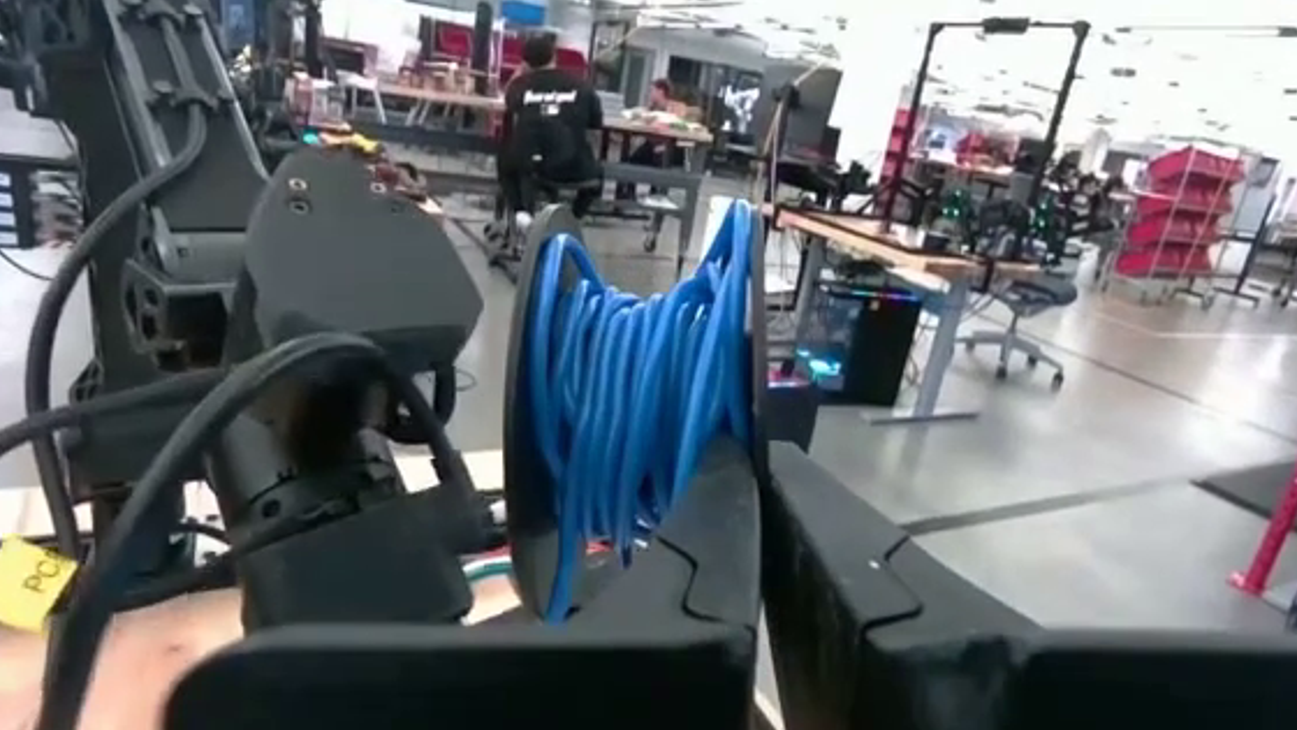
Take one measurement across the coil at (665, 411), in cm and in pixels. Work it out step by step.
Physical size: about 3.7 cm
Edges: (528, 410), (751, 412)
Apparent size = sqrt((751 - 528)^2 + (412 - 410)^2) = 223 px
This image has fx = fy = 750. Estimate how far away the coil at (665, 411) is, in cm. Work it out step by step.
Depth = focal length * physical size / apparent size = 750 * 3.7 / 223 = 12.4 cm
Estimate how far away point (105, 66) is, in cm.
37.1
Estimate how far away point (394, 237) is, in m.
0.229
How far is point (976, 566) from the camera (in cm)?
230.3
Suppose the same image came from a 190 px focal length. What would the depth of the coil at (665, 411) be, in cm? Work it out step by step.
Depth = focal length * physical size / apparent size = 190 * 3.7 / 223 = 3.2 cm
